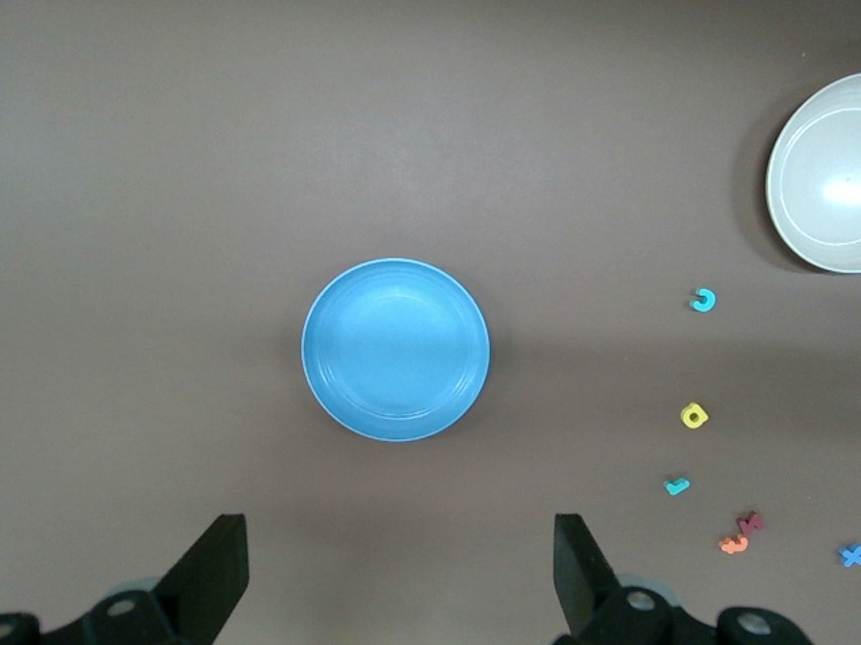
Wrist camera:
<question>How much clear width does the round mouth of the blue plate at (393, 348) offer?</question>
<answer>18.6 cm.</answer>
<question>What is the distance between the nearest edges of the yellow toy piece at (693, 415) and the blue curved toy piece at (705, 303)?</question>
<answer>10.1 cm.</answer>
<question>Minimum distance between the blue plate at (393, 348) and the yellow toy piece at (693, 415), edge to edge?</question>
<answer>23.1 cm.</answer>
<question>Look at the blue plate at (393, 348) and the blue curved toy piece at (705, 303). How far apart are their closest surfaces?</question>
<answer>22.5 cm.</answer>
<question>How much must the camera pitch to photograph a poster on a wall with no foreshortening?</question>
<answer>81 degrees.</answer>
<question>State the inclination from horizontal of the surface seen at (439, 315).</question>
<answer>5 degrees.</answer>
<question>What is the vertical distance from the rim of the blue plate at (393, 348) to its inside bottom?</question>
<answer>1.9 cm.</answer>
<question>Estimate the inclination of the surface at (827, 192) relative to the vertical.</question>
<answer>87 degrees.</answer>
